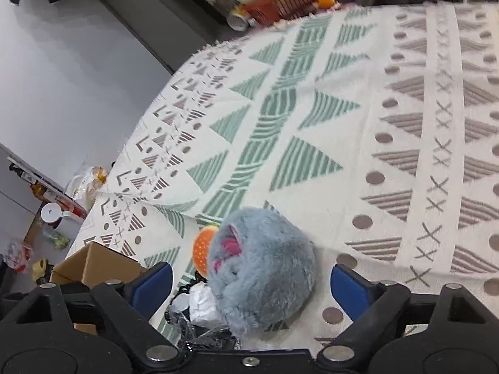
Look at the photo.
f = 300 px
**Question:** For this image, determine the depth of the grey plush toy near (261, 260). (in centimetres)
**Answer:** 20.8 cm.

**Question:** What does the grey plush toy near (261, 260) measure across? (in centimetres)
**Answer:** 8.6 cm.

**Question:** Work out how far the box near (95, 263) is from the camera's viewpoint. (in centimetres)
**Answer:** 31.1 cm.

